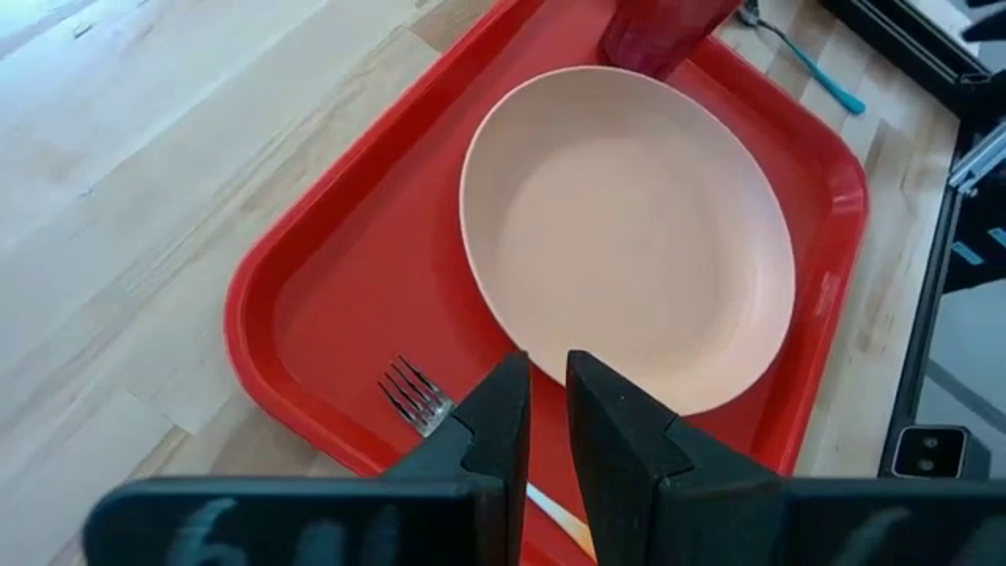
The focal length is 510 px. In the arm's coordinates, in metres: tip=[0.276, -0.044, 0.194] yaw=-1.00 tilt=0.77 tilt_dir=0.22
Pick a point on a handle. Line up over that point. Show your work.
Handle: pixel (568, 521)
Where the gripper would land: (414, 441)
Offset right in the picture ≈ 0.094 m
Offset up in the picture ≈ -0.045 m
Picture right, in the arm's axes = (cos(yaw), sin(yaw)) = (cos(-1.00), sin(-1.00)) = (0.540, -0.841)
Picture up, in the arm's axes = (-sin(yaw), cos(yaw)) = (0.841, 0.540)
Move = offset right * picture right + offset up * picture up = 0.094 * (0.540, -0.841) + (-0.045) * (0.841, 0.540) = (0.013, -0.103) m
Target = tip + move = (0.276, -0.044) + (0.013, -0.103) = (0.289, -0.147) m
Distance to move = sqrt(0.013^2 + (-0.103)^2) = 0.104 m
Already lined up (within 0.02 m)? 0.104 >= 0.02, so no
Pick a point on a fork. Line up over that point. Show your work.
Fork: pixel (425, 406)
Where the gripper would land: (414, 441)
Offset right in the picture ≈ 0.005 m
Offset up in the picture ≈ 0.021 m
Picture right, in the arm's axes = (cos(yaw), sin(yaw)) = (cos(-1.00), sin(-1.00)) = (0.540, -0.841)
Picture up, in the arm's axes = (-sin(yaw), cos(yaw)) = (0.841, 0.540)
Move = offset right * picture right + offset up * picture up = 0.005 * (0.540, -0.841) + 0.021 * (0.841, 0.540) = (0.020, 0.007) m
Target = tip + move = (0.276, -0.044) + (0.020, 0.007) = (0.296, -0.037) m
Distance to move = sqrt(0.020^2 + 0.007^2) = 0.021 m
Already lined up (within 0.02 m)? 0.021 >= 0.02, so no
